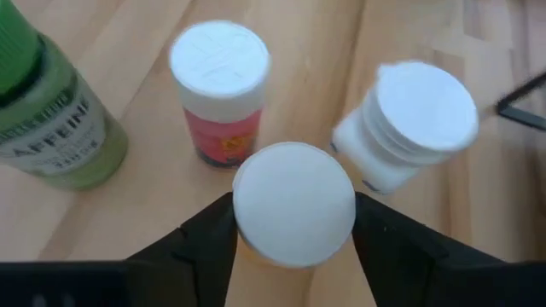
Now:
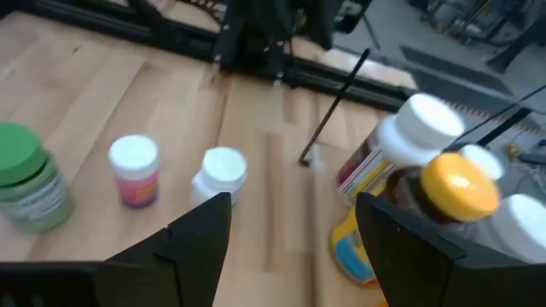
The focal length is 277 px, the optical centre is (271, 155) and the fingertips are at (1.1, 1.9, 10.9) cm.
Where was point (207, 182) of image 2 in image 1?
[371, 141]
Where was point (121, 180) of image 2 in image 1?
[196, 119]
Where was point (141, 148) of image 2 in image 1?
[239, 52]
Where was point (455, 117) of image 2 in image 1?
out of view
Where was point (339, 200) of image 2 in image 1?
out of view
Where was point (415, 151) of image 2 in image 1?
out of view
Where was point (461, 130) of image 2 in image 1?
out of view
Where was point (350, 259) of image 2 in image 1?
out of view
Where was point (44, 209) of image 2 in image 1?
[64, 160]
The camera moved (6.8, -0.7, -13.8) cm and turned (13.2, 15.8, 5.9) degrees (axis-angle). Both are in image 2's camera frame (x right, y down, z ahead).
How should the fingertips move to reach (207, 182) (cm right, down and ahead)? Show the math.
In image 1: (371, 141)
Lens distortion: small
Corrected for the turn = (371, 141) rotated by (-13.2, -15.8, -5.9) degrees = (292, 199)
Shift in x = 292 - 207 = 85 px
Pixels from centre = 292 - 271 = 21 px
Depth = (focal length · move right - pixels from centre · move ahead) / shift = (277 · 6.8 - 21 · (-13.8)) / 85 = (1883.6 - (-289.8)) / 85 = 2173.4 / 85 = 25.6 cm
Right of the camera = (x - centre x) · depth / focal length = (207 - 271) · 25.6 / 277 = -5.9 cm
Down from the camera = (y - centre y) · depth / focal length = (182 - 155) · 25.6 / 277 = 2.5 cm
From the fingertips = (right, down, depth) - fingertips = (-5.9, 2.5, 25.6) - (1.1, 1.9, 10.9) = (-7.0, 0.6, 14.7) cm
Between the fingers? no
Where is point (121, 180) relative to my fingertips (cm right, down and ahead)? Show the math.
In image 1: (196, 119)
Lens distortion: small
Corrected for the turn = (196, 119) rotated by (-13.2, -15.8, -5.9) degrees = (104, 196)
Shift in x = 104 - 121 = -17 px
Pixels from centre = 104 - 271 = -167 px
Depth = (focal length · move right - pixels from centre · move ahead) / shift = (277 · 6.8 - (-167) · (-13.8)) / (-17) = (1883.6 - 2304.6) / (-17) = -421 / (-17) = 24.8 cm
Right of the camera = (x - centre x) · depth / focal length = (121 - 271) · 24.8 / 277 = -13.4 cm
Down from the camera = (y - centre y) · depth / focal length = (180 - 155) · 24.8 / 277 = 2.2 cm
From the fingertips = (right, down, depth) - fingertips = (-13.4, 2.2, 24.8) - (1.1, 1.9, 10.9) = (-14.5, 0.3, 13.9) cm
Between the fingers? no
